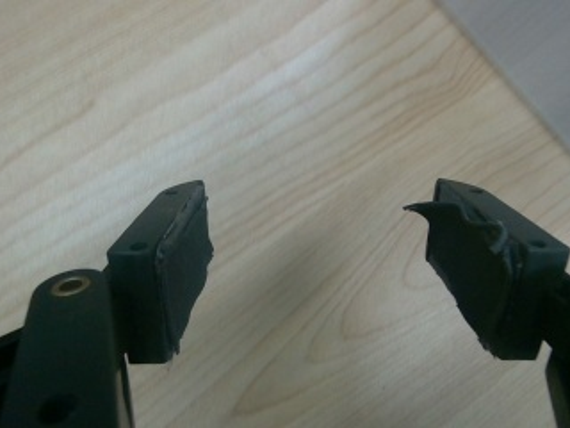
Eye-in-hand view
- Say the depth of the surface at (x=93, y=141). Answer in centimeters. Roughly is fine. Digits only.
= 15
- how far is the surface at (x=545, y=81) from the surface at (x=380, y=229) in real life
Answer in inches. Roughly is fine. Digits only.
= 4
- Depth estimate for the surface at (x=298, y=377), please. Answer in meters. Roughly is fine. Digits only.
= 0.13
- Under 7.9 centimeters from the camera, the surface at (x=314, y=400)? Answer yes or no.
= No.
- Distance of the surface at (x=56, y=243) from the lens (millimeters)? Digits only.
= 143
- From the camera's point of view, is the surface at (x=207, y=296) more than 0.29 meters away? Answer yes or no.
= No.
